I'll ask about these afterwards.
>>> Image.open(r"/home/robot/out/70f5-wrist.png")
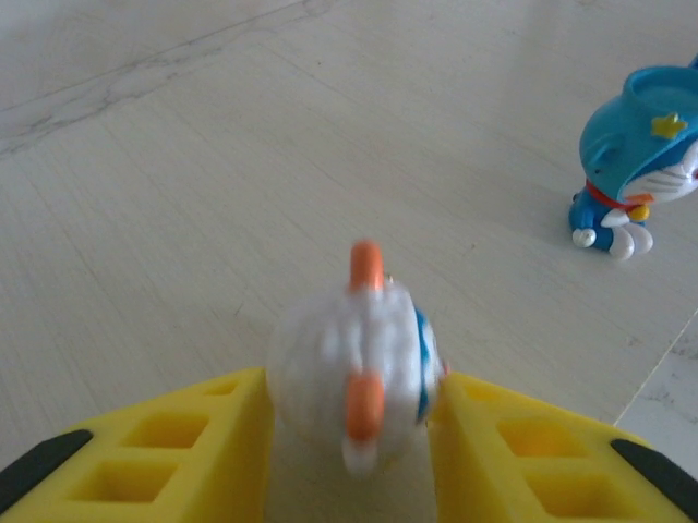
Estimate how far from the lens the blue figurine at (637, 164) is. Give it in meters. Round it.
0.10 meters
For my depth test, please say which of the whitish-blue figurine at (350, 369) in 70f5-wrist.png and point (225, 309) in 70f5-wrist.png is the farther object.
point (225, 309) in 70f5-wrist.png
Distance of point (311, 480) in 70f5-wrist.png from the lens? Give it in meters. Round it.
0.09 meters
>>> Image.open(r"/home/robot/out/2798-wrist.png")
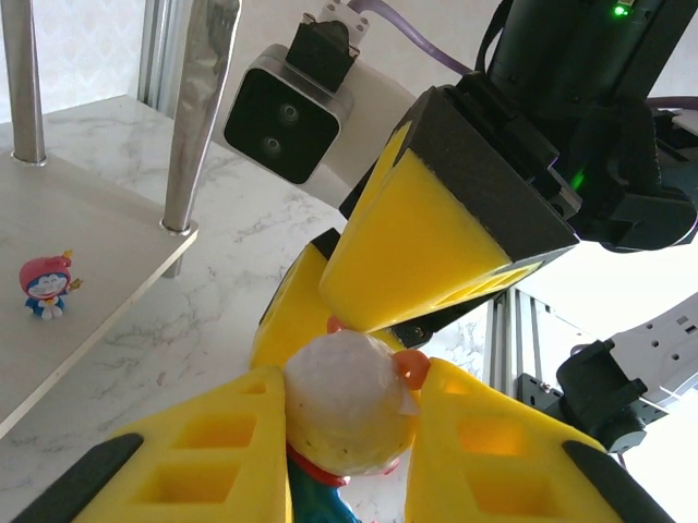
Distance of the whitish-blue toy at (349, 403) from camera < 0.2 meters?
yes
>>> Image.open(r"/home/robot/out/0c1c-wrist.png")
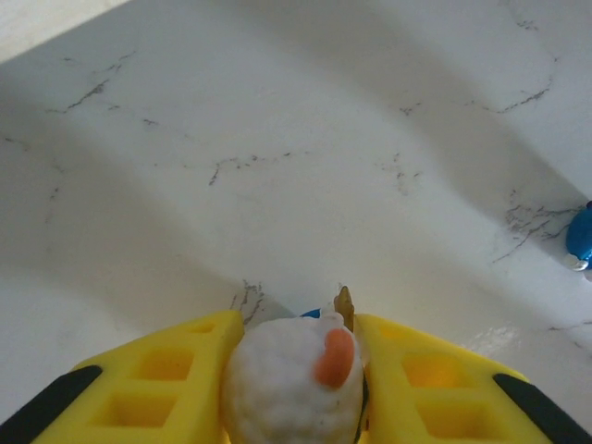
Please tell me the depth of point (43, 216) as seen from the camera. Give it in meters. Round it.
0.09 meters
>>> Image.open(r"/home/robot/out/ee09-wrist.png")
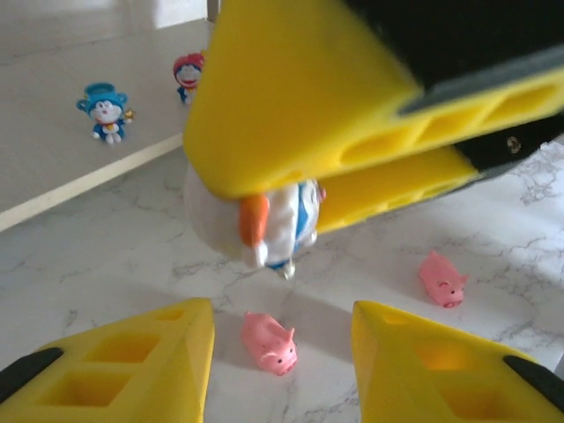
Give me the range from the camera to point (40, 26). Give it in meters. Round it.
0.49 meters
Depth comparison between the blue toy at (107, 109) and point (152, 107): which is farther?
point (152, 107)
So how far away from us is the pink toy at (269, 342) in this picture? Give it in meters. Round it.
0.24 meters
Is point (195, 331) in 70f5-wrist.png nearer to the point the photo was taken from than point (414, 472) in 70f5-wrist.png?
no
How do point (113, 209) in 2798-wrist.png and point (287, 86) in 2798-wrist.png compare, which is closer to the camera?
point (287, 86) in 2798-wrist.png
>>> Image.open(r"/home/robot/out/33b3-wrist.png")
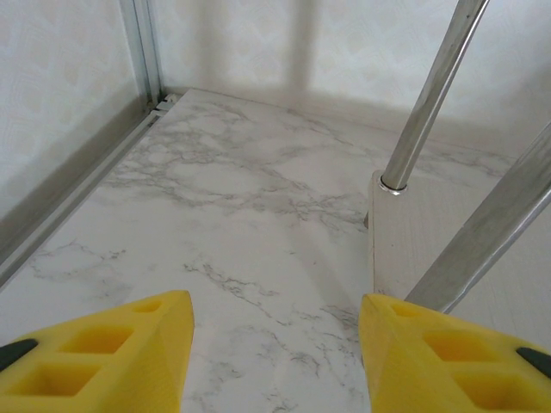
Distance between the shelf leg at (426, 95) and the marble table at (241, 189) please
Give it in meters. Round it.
0.23 meters
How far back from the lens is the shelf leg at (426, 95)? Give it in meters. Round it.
0.28 meters
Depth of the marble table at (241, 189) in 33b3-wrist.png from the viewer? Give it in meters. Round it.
0.42 meters
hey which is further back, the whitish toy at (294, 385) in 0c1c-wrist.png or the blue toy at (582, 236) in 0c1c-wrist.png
the blue toy
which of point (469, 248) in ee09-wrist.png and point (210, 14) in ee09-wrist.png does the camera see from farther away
point (210, 14) in ee09-wrist.png
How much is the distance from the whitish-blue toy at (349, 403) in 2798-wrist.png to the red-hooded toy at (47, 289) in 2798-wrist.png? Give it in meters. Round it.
0.30 meters
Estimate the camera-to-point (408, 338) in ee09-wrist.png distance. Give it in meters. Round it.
0.07 meters
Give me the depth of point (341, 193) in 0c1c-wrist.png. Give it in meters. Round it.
0.10 meters
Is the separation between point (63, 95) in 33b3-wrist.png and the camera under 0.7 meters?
yes
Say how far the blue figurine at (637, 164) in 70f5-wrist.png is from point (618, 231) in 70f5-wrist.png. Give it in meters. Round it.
0.03 meters
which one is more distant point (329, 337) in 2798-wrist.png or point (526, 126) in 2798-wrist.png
point (526, 126) in 2798-wrist.png
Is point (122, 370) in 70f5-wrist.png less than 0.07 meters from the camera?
no
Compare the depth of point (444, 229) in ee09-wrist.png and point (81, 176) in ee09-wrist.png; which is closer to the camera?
point (81, 176) in ee09-wrist.png
